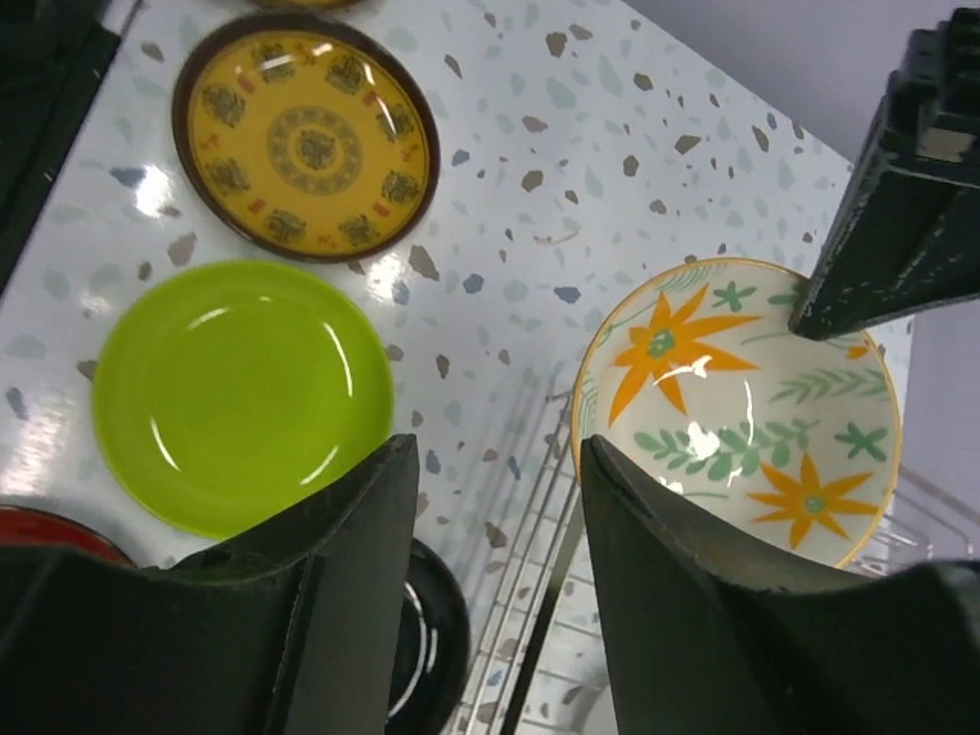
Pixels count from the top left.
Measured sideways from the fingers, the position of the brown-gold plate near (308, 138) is 11.6 cm to the left.
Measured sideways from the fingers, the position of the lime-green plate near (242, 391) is 14.2 cm to the left.
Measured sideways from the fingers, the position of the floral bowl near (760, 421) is 10.6 cm to the right.
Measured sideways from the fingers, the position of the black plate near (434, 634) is 3.9 cm to the left.
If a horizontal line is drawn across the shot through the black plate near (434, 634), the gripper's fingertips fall above it.
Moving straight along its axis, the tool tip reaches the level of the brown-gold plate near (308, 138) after 25.9 cm.
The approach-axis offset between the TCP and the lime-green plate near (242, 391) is 12.4 cm.
